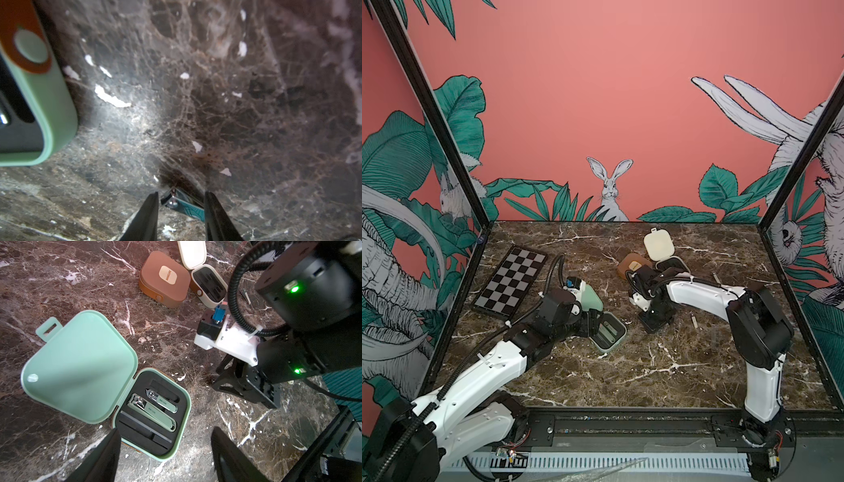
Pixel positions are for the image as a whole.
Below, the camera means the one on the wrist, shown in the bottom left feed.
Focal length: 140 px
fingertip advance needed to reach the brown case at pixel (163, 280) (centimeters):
26
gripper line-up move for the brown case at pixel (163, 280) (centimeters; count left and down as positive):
[0, -10]
